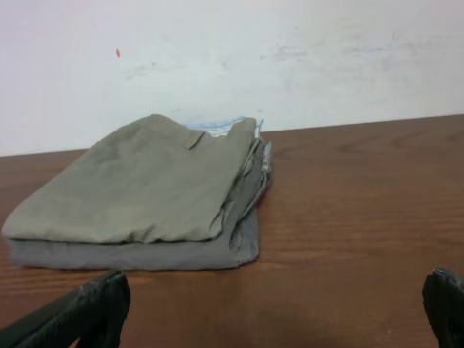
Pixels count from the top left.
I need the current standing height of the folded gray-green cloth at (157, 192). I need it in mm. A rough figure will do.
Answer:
67
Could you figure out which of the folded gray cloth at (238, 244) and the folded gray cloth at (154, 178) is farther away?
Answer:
folded gray cloth at (154, 178)
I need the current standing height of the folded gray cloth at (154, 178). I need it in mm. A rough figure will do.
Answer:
69
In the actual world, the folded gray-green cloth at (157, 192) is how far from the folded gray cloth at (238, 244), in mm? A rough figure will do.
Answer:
112
